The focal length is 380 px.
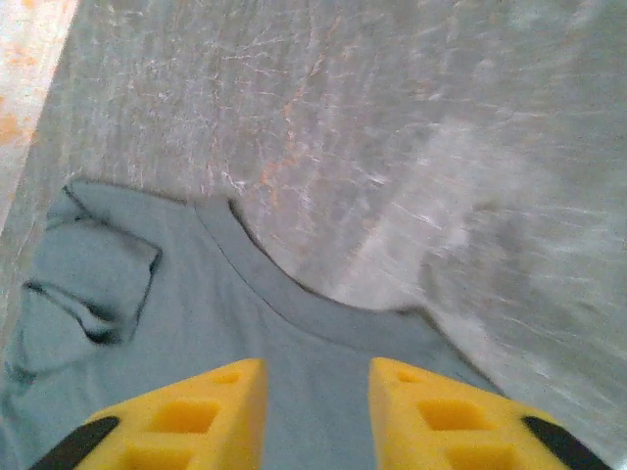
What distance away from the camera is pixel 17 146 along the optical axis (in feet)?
1.233

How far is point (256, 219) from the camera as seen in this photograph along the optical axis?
10.82 inches

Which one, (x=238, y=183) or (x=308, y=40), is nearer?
(x=308, y=40)

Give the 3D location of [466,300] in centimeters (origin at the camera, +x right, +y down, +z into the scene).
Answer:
(8.5, 3.9, 21.8)

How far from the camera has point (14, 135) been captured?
0.370 metres

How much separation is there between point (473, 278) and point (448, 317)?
27mm

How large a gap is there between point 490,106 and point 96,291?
0.342m

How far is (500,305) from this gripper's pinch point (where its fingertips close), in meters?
0.155

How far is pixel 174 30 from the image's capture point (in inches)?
11.93

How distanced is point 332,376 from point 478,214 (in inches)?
5.43

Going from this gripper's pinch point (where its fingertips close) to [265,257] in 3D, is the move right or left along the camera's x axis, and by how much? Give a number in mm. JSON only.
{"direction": "left", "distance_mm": 38}

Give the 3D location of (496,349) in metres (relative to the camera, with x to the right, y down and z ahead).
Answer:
(0.100, 0.065, 0.212)

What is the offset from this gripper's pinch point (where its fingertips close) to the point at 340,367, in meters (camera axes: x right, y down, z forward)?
(0.015, 0.054, 0.157)

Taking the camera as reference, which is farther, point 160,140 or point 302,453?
point 160,140

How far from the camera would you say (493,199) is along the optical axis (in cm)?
21.1

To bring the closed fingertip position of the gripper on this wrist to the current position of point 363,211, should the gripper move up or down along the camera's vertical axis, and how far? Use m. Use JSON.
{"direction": "up", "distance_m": 0.048}

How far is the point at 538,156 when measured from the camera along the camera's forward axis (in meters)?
0.202

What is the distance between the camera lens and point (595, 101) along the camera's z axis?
0.192 meters

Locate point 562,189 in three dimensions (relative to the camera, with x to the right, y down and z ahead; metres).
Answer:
(0.128, -0.022, 0.198)

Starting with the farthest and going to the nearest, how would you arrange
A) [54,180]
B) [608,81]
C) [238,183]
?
1. [54,180]
2. [238,183]
3. [608,81]

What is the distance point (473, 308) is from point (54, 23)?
0.423 m

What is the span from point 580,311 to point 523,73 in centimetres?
12.9

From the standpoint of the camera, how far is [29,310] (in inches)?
13.50

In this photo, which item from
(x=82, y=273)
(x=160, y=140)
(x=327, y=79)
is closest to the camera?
(x=327, y=79)

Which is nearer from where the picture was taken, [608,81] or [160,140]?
[608,81]

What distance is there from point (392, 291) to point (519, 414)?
171 millimetres

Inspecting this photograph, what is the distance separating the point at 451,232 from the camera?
22.1 centimetres
